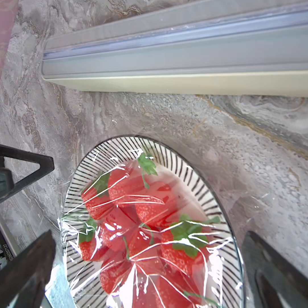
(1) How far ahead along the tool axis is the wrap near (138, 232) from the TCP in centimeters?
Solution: 5.2
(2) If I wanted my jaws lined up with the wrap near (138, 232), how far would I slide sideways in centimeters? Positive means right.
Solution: -0.7
